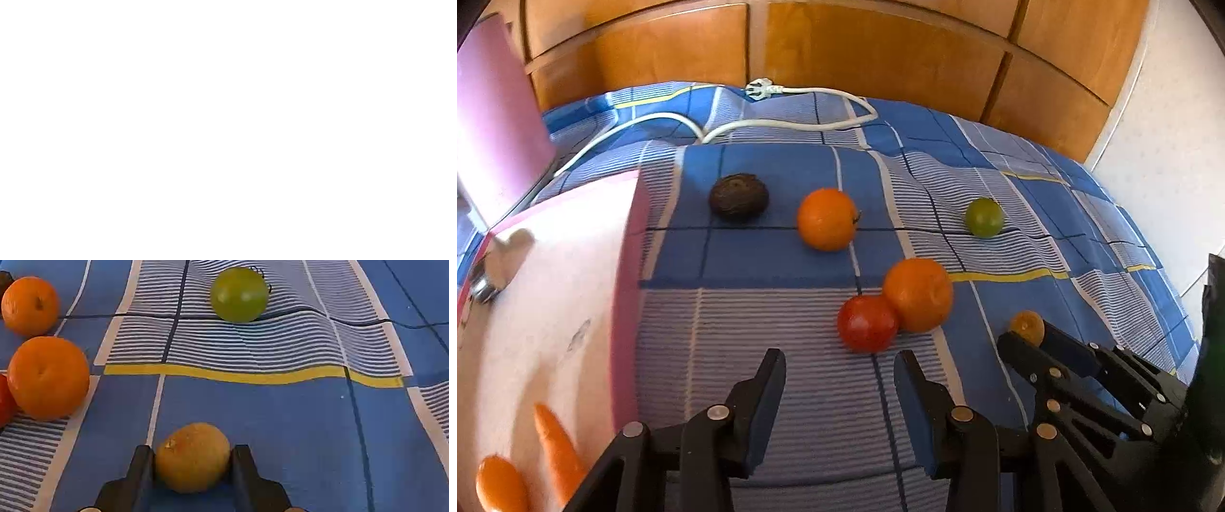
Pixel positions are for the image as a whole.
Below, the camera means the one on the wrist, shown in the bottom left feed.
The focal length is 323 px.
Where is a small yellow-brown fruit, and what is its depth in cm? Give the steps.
Position in the image: (193, 456)
Endpoints: (158, 476), (229, 441)
Size in the image = √((229 - 158)² + (476 - 441)²) = 79 px
True size ≈ 2.8 cm
Distance = focal length × true size / size in the image = 323 × 2.8 / 79 = 11.4 cm
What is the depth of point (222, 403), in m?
0.146
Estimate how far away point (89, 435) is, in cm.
13.9
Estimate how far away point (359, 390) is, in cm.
14.3
